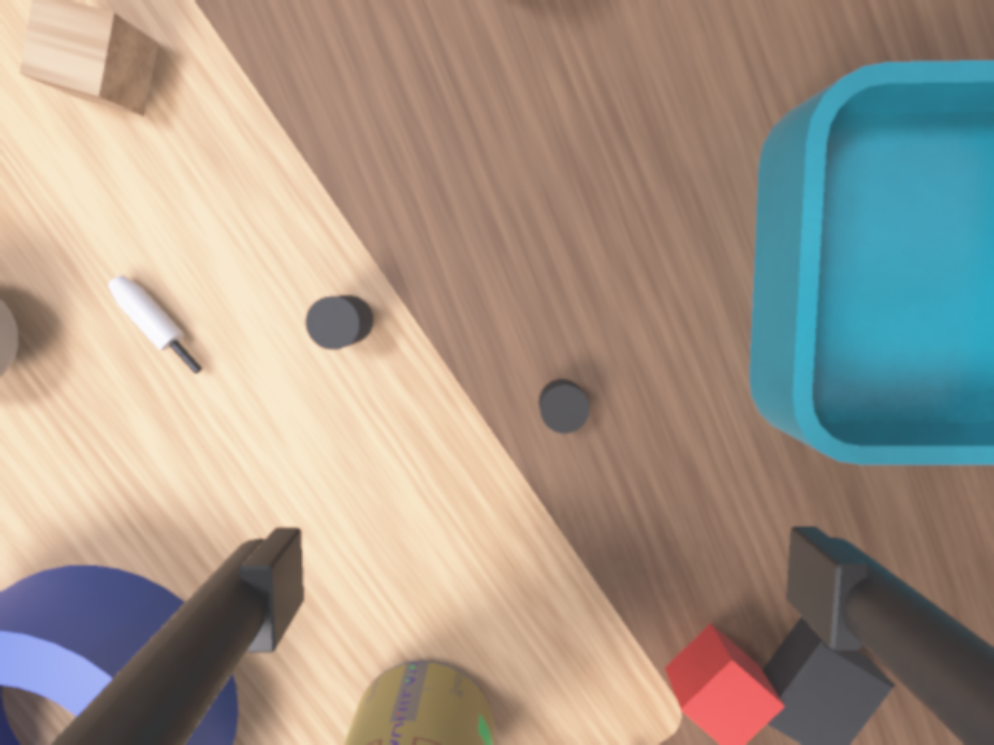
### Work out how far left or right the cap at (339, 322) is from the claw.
left by 2.3 inches

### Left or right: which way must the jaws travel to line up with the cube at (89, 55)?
left

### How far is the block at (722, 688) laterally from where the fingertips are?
right by 2.7 inches

